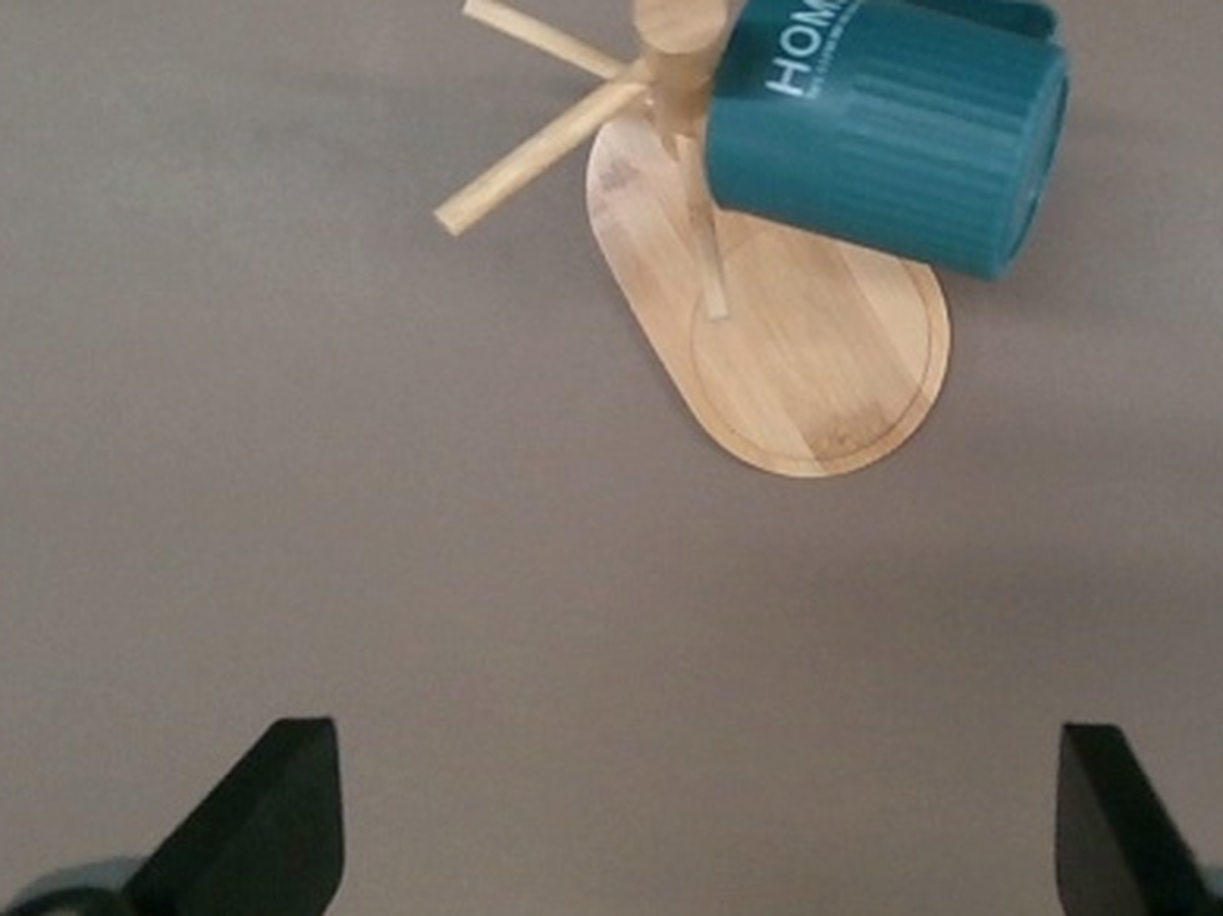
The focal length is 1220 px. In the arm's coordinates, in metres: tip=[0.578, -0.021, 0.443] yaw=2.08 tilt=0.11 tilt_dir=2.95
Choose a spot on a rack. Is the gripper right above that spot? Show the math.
Rack: pixel (798, 340)
Where the gripper would land: (694, 459)
Offset right in the image ≈ 0.052 m
Offset up in the image ≈ 0.059 m
Image right, in the arm's axes = (cos(yaw), sin(yaw)) = (cos(2.08), sin(2.08)) = (-0.487, 0.873)
Image up, in the arm's axes = (-sin(yaw), cos(yaw)) = (-0.873, -0.487)
Move = offset right · image right + offset up · image up = 0.052 · (-0.487, 0.873) + 0.059 · (-0.873, -0.487) = (-0.077, 0.017) m
New position = tip + move = (0.578, -0.021) + (-0.077, 0.017) = (0.501, -0.004) m
Distance to move = √((-0.077)² + 0.017²) = 0.079 m
Lined up (within 0.02 m)? 0.079 ≥ 0.02, so no
